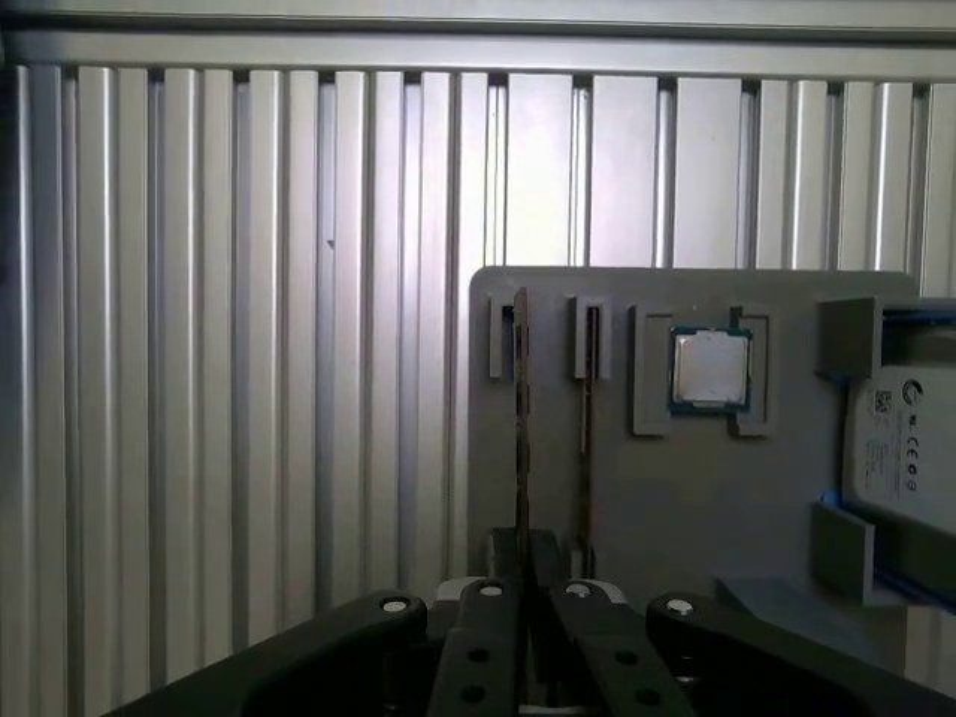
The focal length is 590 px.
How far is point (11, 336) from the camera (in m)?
0.274
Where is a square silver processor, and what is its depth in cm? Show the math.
Position in the image: (711, 369)
Endpoints: (709, 407), (711, 331)
Size in the image = √((711 − 709)² + (407 − 331)²) = 76 px
True size ≈ 3.3 cm
Depth = focal length × true size / size in the image = 590 × 3.3 / 76 = 25.6 cm
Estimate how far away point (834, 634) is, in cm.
24.3
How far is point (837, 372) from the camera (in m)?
0.255
